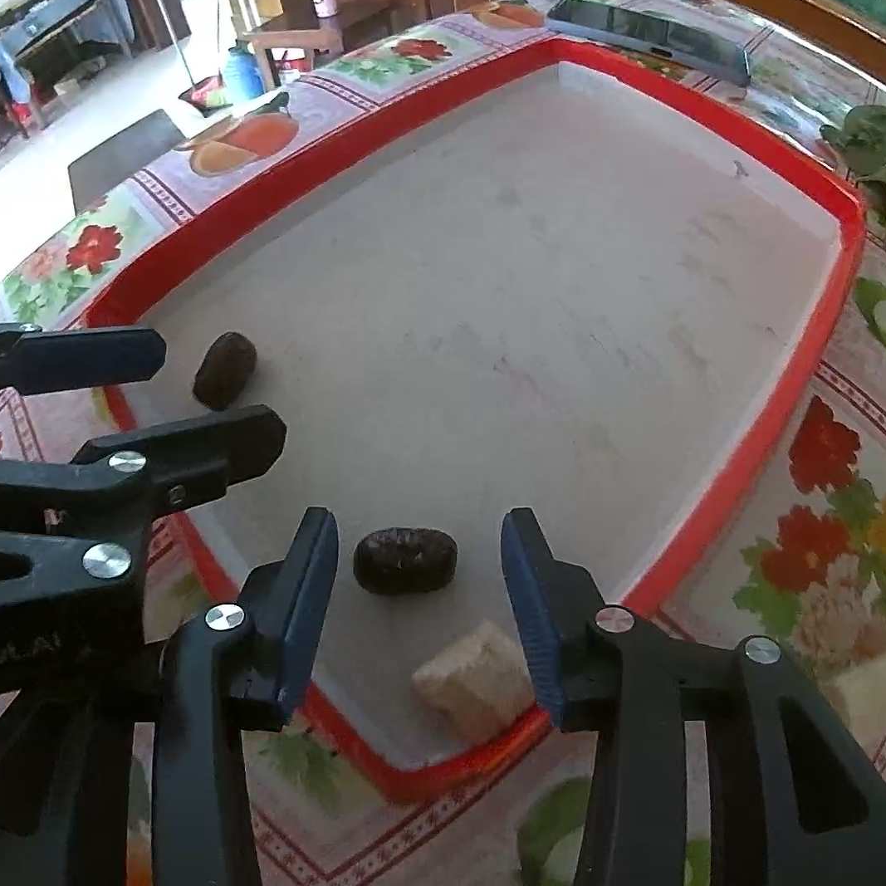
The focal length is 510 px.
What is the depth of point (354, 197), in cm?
21.9
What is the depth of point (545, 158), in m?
0.223
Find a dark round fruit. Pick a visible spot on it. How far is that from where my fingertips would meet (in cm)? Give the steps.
Where the fingertips would meet: pixel (416, 531), depth ≈ 12.9 cm
Dark round fruit: pixel (400, 557), depth ≈ 12.7 cm
Forward = object depth - fingertip depth = 12.7 - 12.9 = -0.2 cm
Right of the fingertips ≈ -0.4 cm
Down from the fingertips ≈ 0.7 cm
Distance = √(forward² + right² + down²) = √((-0.2)² + (-0.4)² + 0.7²) = 0.8 cm
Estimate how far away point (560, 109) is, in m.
0.245
